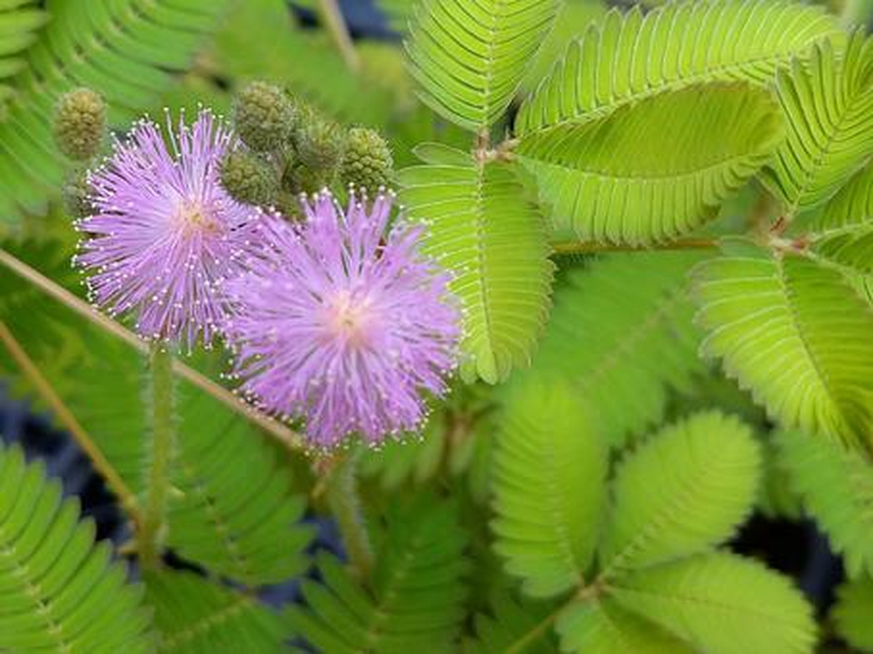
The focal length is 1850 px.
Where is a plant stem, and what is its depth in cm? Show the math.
Position in the image: (158, 458)
Opposite edges: (152, 568), (164, 349)
Span in the image = sqrt((164 - 152)**2 + (568 - 349)**2) = 219 px
True span ~ 2.0 cm
Distance from the camera = focal length * true span / span in the image = 1850 * 2.0 / 219 = 16.9 cm
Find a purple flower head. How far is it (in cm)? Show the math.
Position in the image: (345, 324)
Opposite edges: (320, 195), (370, 443)
Span in the image = sqrt((370 - 320)**2 + (443 - 195)**2) = 253 px
True span ~ 1.9 cm
Distance from the camera = focal length * true span / span in the image = 1850 * 1.9 / 253 = 13.9 cm
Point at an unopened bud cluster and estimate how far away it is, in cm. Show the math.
Position in the image: (297, 150)
Opposite edges: (229, 152), (391, 166)
Span in the image = sqrt((391 - 229)**2 + (166 - 152)**2) = 163 px
True span ~ 1.3 cm
Distance from the camera = focal length * true span / span in the image = 1850 * 1.3 / 163 = 14.8 cm
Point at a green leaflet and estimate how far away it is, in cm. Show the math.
Position in the image: (652, 162)
Opposite edges: (541, 195), (779, 124)
Span in the image = sqrt((779 - 541)**2 + (195 - 124)**2) = 248 px
True span ~ 2.0 cm
Distance from the camera = focal length * true span / span in the image = 1850 * 2.0 / 248 = 14.9 cm
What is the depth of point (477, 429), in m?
0.204
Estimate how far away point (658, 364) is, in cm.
19.7
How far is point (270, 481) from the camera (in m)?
0.188
